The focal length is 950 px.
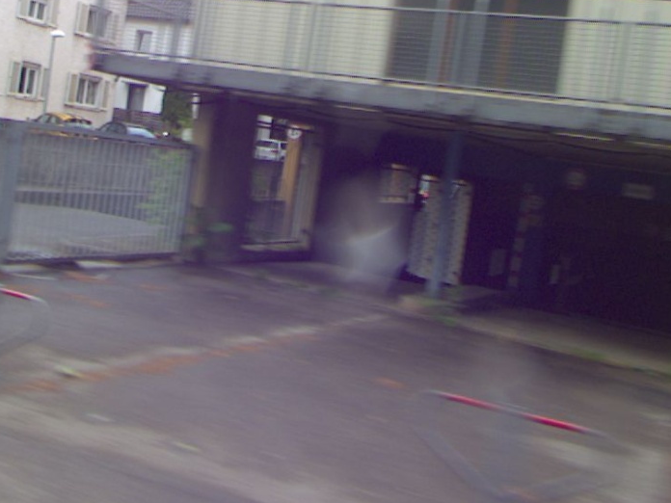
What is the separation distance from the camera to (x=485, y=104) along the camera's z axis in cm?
1008

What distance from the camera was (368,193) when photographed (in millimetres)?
18279

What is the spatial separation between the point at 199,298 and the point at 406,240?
1098 centimetres

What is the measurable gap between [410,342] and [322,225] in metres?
7.15

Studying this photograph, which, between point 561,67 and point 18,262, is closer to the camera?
point 18,262

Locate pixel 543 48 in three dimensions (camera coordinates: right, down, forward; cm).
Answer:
(211, -203, 1016)

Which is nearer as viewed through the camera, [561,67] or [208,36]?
[561,67]

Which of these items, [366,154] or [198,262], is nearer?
[198,262]

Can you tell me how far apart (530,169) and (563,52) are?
6624 mm

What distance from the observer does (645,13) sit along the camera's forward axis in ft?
34.2

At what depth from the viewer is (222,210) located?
43.2ft

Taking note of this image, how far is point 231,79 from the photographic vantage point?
1118 cm

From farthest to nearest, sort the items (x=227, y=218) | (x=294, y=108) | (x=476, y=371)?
1. (x=227, y=218)
2. (x=294, y=108)
3. (x=476, y=371)

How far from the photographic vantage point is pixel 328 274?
47.9ft

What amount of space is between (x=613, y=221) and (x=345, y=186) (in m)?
11.0

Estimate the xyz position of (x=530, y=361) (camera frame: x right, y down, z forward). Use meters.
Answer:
(1.84, 1.00, 9.76)

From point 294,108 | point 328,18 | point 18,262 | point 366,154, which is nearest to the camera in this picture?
point 18,262

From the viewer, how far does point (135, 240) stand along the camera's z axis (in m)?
11.7

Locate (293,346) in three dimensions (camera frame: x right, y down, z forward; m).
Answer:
(-0.38, 0.76, 8.11)

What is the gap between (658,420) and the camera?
7.88m

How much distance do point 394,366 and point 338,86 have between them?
149 inches

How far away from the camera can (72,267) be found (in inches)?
410

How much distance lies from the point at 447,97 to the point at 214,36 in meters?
3.63
